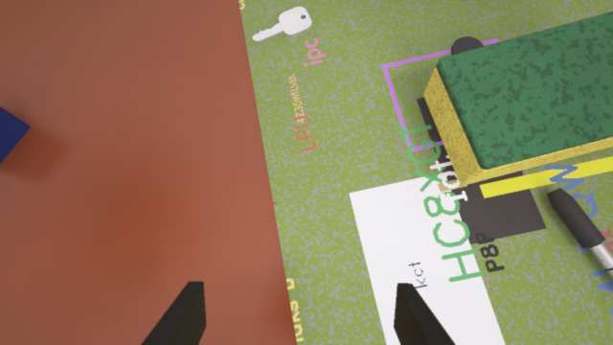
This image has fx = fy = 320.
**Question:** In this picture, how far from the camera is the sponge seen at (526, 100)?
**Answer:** Around 6.3 inches.

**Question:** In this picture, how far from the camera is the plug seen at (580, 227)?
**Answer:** Around 6.5 inches.

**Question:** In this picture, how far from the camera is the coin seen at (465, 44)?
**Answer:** Around 8.3 inches.

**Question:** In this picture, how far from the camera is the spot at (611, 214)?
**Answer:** Around 6.9 inches.

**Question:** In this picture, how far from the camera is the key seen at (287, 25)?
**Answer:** Around 9.0 inches.

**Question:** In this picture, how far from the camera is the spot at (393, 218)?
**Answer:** Around 7.3 inches.

